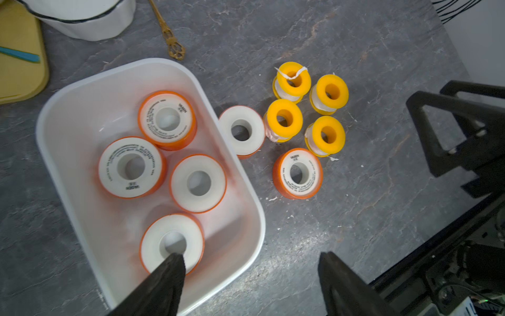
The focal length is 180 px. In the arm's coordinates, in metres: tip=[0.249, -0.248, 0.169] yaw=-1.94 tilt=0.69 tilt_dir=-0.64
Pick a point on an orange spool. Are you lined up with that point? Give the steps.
Orange spool: pixel (172, 244)
Where the gripper would land, going straight down: (226, 221)
Gap right in the image ≈ -0.068 m
Gap up in the image ≈ -0.025 m
Image right, in the arm's axes = (cos(yaw), sin(yaw)) = (cos(-1.94), sin(-1.94)) = (-0.361, -0.933)
Image up, in the arm's axes = (-sin(yaw), cos(yaw)) = (0.933, -0.361)
Move = gap right × image right + gap up × image up = -0.068 × (-0.361, -0.933) + (-0.025) × (0.933, -0.361) = (0.001, 0.072) m
Goal = tip + move = (0.249, -0.248) + (0.001, 0.072) = (0.250, -0.176) m
Distance to move = √(0.001² + 0.072²) = 0.072 m
Lined up (within 0.02 m)? 0.072 ≥ 0.02, so no
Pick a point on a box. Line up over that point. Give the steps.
Box: pixel (69, 115)
Where the gripper would land, going straight down: (226, 221)
Gap right in the image ≈ -0.176 m
Gap up in the image ≈ 0.113 m
Image right, in the arm's axes = (cos(yaw), sin(yaw)) = (cos(-1.94), sin(-1.94)) = (-0.361, -0.933)
Image up, in the arm's axes = (-sin(yaw), cos(yaw)) = (0.933, -0.361)
Move = gap right × image right + gap up × image up = -0.176 × (-0.361, -0.933) + 0.113 × (0.933, -0.361) = (0.169, 0.123) m
Goal = tip + move = (0.249, -0.248) + (0.169, 0.123) = (0.418, -0.125) m
Distance to move = √(0.169² + 0.123²) = 0.209 m
Already lined up (within 0.02 m)? 0.209 ≥ 0.02, so no
